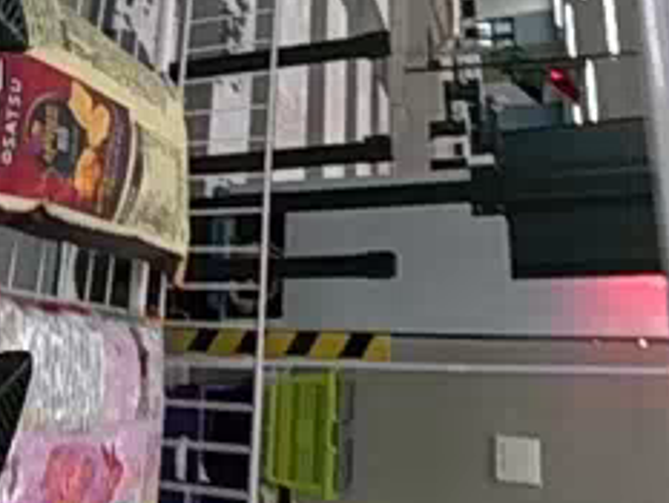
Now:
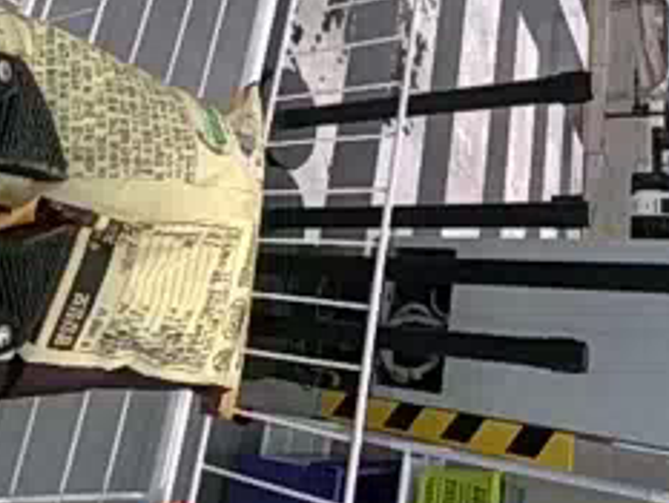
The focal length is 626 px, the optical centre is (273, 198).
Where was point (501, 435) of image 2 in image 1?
[333, 345]
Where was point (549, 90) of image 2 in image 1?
[356, 46]
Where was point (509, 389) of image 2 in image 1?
[336, 301]
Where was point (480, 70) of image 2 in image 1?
[297, 30]
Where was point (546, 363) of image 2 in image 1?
[365, 272]
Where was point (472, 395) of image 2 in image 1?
[307, 311]
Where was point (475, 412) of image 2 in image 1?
[310, 329]
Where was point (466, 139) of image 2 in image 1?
[289, 94]
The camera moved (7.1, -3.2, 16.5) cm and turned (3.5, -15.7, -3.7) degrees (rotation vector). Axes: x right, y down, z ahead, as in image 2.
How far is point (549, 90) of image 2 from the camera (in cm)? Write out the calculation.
Match in image 1: (356, 46)
Lens distortion: small
Corrected for the turn = (356, 46) rotated by (-3.5, 15.7, 3.7) degrees = (549, 87)
Shift in y = 87 - 90 = -3 px, too small to triangulate
Depth: about 145.4 cm
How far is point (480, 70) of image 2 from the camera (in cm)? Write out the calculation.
Match in image 1: (297, 30)
Lens distortion: small
Corrected for the turn = (297, 30) rotated by (-3.5, 15.7, 3.7) degrees = (484, 71)
Shift in x = 484 - 480 = 4 px, too small to triangulate
Depth: about 350.6 cm
